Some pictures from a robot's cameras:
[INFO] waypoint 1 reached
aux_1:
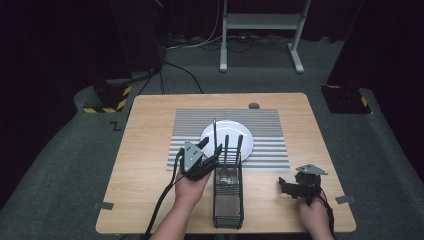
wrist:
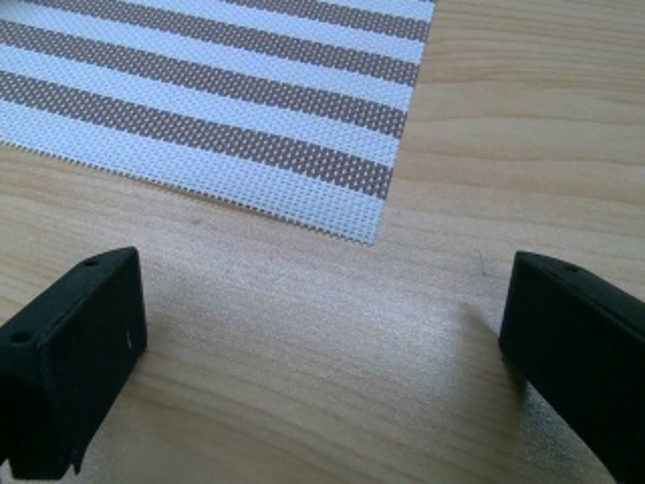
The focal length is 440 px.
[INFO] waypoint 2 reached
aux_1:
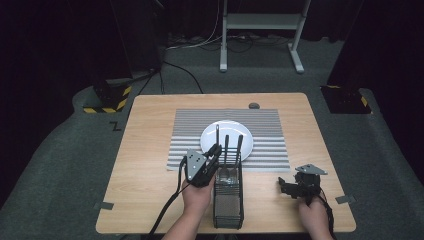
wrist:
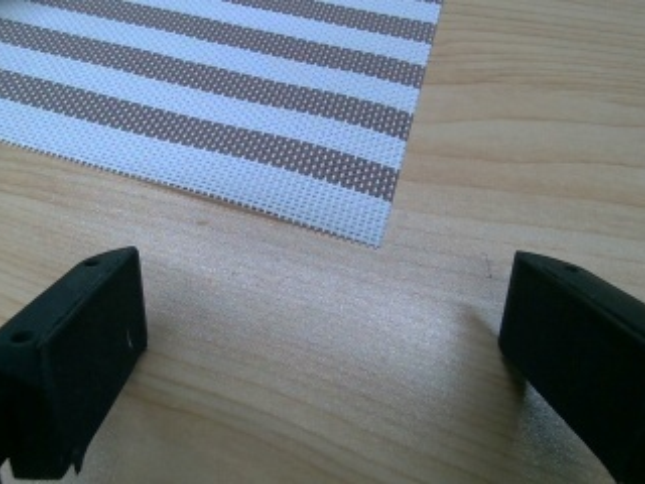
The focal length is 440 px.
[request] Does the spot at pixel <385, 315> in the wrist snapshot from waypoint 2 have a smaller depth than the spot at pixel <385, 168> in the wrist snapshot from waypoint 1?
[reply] yes
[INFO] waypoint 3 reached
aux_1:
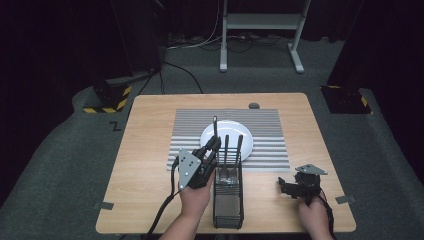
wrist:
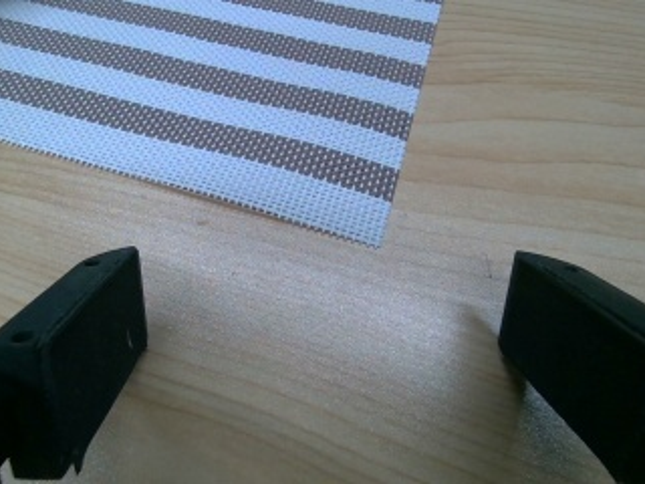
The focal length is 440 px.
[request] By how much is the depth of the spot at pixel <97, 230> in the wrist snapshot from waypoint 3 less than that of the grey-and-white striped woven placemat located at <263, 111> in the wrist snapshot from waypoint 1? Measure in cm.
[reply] 2 centimetres
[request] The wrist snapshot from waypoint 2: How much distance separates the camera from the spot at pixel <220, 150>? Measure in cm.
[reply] ~12 centimetres
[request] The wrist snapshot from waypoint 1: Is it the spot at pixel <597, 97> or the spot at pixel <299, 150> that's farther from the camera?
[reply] the spot at pixel <597, 97>
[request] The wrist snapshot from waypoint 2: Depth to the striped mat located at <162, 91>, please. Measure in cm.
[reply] ~13 centimetres
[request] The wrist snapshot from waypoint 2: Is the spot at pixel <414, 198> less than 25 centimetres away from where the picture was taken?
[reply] yes
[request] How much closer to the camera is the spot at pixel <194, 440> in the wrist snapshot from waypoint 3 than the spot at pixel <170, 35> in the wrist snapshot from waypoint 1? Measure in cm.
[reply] 6 centimetres
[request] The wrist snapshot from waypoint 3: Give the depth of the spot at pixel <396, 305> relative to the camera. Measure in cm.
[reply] ~11 centimetres
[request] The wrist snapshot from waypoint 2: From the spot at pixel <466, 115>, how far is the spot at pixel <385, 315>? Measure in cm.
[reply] ~7 centimetres
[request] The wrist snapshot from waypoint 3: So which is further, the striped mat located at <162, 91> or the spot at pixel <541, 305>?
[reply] the striped mat located at <162, 91>
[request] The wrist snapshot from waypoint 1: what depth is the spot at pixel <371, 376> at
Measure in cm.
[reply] ~10 centimetres
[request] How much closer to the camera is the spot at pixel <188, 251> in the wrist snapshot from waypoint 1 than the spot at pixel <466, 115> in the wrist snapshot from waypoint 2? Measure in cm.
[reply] 3 centimetres
